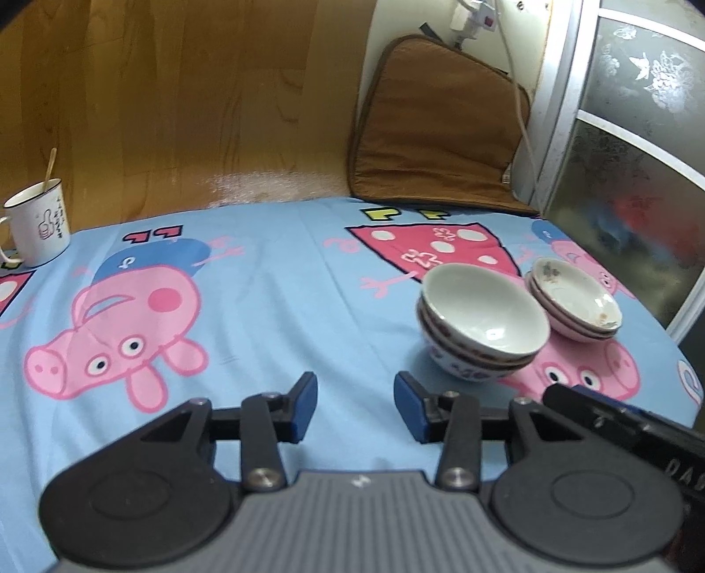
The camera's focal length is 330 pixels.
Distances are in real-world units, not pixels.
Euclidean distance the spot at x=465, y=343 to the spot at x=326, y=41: 444 mm
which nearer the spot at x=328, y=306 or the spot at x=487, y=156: the spot at x=328, y=306
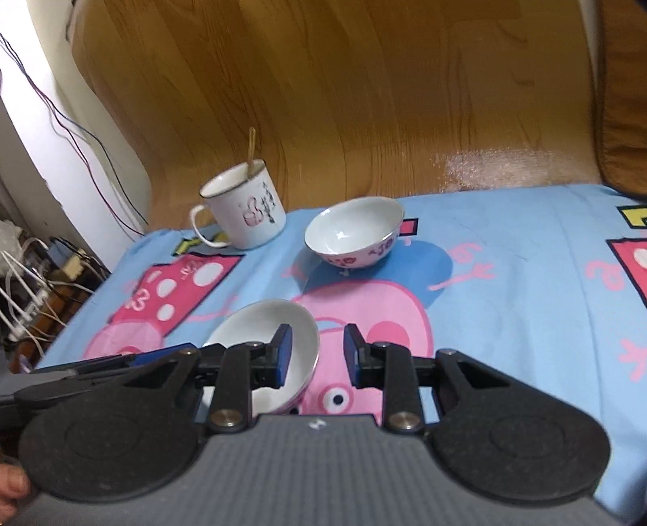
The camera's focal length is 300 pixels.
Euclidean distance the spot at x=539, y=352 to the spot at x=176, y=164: 575 mm
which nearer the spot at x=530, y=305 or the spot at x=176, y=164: the spot at x=530, y=305
